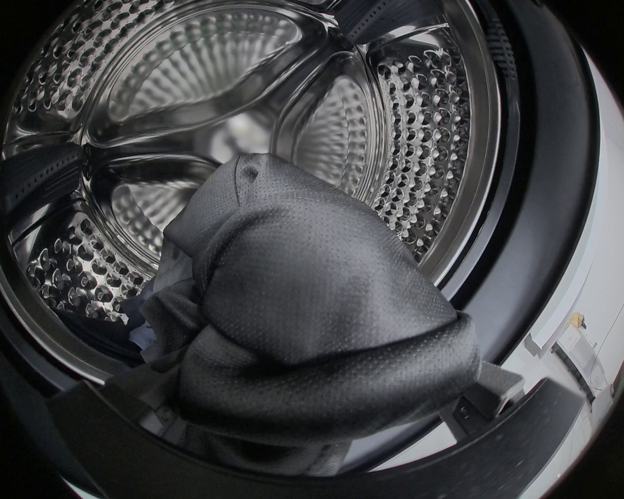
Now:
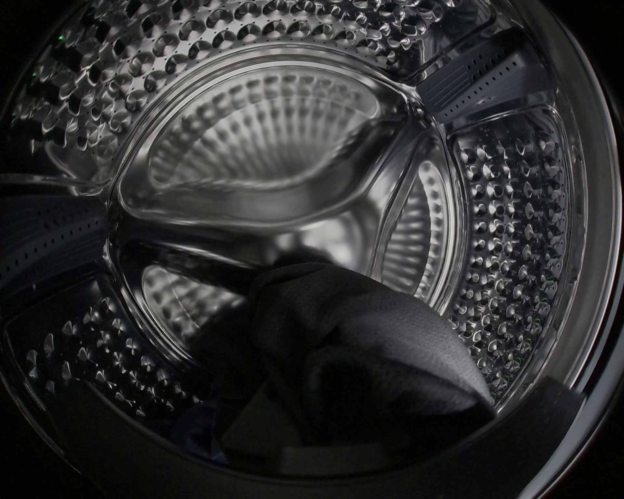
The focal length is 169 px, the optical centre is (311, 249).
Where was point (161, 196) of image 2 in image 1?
[120, 127]
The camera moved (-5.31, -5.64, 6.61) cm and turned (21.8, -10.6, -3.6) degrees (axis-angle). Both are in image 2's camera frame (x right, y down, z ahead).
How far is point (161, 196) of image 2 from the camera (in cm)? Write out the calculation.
In image 1: (120, 127)
Lens distortion: too large to triangulate
Estimated depth ≈ 13.0 cm
